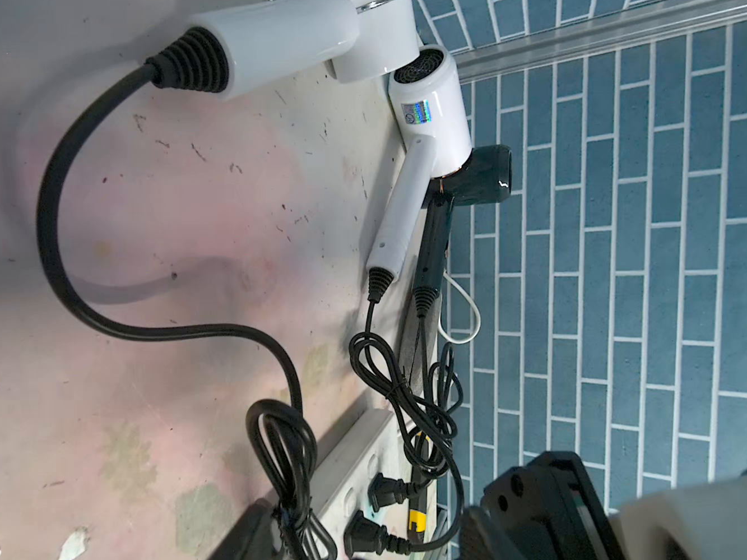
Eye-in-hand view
Q: fingertip offset to the black plug near (365, 537) in gripper frame?
A: 0 cm left; 18 cm up; 11 cm forward B: 0 cm left; 18 cm down; 11 cm forward
B
how far from the white power strip are the gripper tips right now
A: 46 cm B: 22 cm
B
